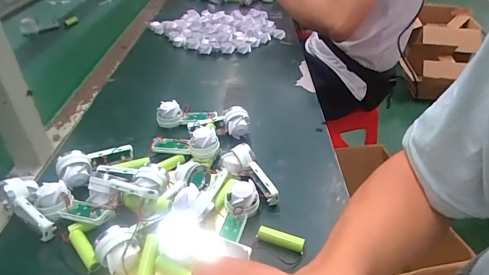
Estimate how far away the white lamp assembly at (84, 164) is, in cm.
44.7
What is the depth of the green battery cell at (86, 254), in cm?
35.8
